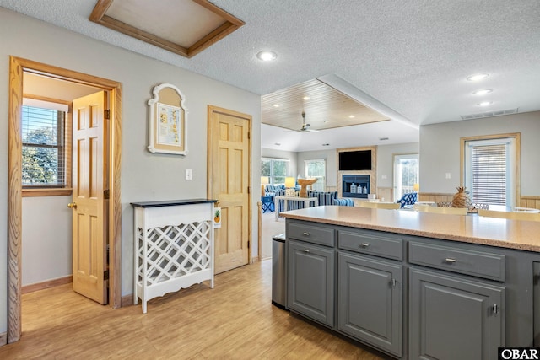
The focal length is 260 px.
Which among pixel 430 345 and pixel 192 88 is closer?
pixel 430 345

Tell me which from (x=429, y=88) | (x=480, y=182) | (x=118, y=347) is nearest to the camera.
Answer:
(x=118, y=347)

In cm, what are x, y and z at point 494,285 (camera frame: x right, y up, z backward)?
(114, -53, -133)

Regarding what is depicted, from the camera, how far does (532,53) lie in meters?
2.56

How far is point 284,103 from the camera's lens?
5.59 meters

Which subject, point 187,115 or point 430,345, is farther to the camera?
point 187,115

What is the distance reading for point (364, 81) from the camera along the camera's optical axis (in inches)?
130

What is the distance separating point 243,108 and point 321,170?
8.42m

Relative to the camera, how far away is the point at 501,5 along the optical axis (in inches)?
72.7

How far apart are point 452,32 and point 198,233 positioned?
9.68ft

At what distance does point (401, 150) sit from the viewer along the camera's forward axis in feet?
31.0

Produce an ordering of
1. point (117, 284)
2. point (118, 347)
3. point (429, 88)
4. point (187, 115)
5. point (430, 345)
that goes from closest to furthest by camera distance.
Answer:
1. point (430, 345)
2. point (118, 347)
3. point (117, 284)
4. point (187, 115)
5. point (429, 88)

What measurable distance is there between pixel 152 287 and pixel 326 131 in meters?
7.97

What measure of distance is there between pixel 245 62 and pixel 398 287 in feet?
7.98

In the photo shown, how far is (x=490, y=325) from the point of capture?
1.33m

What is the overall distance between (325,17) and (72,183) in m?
2.98

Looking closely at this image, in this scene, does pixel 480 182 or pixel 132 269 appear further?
pixel 480 182

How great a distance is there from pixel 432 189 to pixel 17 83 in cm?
687

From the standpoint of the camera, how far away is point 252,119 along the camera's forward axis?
3.69 m

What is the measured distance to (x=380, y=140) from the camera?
31.1ft

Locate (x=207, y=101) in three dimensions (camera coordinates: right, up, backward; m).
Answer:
(-0.75, 0.94, -3.14)

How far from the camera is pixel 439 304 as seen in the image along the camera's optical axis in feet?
4.84

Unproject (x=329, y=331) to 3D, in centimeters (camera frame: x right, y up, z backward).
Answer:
(46, -118, -204)
